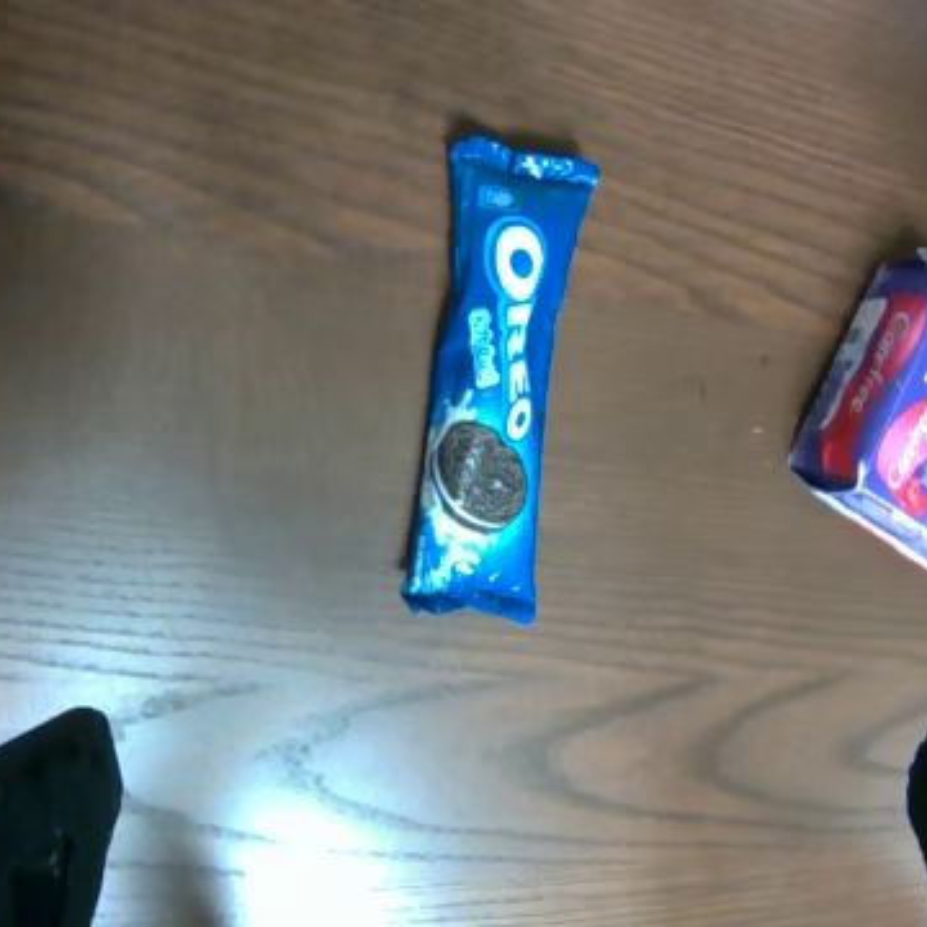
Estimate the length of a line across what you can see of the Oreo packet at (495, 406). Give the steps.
Real size ≈ 19.2 cm
Edges: (473, 606), (525, 153)
Apparent size = √((525 - 473)² + (606 - 153)²) = 456 px
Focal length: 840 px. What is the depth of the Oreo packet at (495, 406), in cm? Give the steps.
Distance from the camera = focal length · real size / apparent size = 840 · 19.2 / 456 = 35.4 cm
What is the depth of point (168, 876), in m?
0.348
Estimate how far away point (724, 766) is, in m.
0.433
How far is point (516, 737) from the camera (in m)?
0.393
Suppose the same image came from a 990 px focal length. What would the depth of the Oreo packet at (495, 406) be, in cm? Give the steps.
Distance from the camera = focal length · real size / apparent size = 990 · 19.2 / 456 = 41.7 cm
